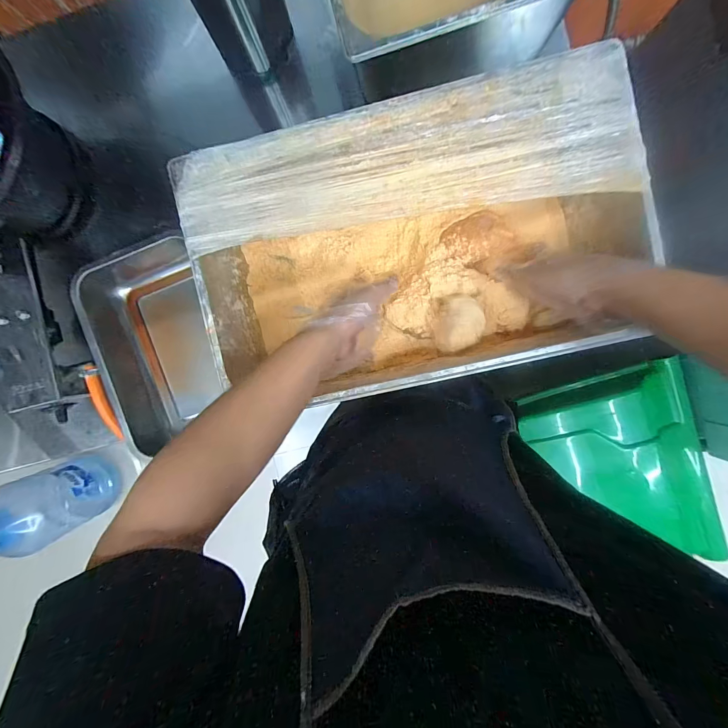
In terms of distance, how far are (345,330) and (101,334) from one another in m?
0.391

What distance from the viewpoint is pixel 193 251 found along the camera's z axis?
15.02 inches

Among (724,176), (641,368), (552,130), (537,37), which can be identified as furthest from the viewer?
(641,368)

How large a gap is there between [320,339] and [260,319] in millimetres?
205

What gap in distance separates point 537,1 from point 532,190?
0.759 feet

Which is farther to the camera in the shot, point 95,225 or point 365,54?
point 95,225

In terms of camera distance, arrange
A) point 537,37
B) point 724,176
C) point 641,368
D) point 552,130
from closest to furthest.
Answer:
point 552,130
point 537,37
point 724,176
point 641,368

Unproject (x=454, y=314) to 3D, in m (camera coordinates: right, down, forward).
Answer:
(0.118, -0.065, 0.422)

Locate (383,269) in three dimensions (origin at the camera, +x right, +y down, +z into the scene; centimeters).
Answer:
(3.0, -14.6, 49.9)

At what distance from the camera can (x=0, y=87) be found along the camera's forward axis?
0.404m

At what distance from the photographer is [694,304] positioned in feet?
0.982

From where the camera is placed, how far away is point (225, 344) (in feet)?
1.311

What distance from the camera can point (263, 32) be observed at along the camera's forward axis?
48.1cm

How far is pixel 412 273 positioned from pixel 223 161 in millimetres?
276

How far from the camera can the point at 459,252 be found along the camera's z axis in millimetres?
480

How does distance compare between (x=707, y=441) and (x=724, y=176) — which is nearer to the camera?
(x=724, y=176)

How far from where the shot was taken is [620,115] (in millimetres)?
349

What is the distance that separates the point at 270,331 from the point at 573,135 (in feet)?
1.486

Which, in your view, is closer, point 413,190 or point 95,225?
point 413,190

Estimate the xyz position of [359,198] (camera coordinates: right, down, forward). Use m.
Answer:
(-0.005, -0.189, 0.371)

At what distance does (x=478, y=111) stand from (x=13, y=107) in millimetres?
588

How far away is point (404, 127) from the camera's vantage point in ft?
1.183

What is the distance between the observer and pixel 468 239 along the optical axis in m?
0.476
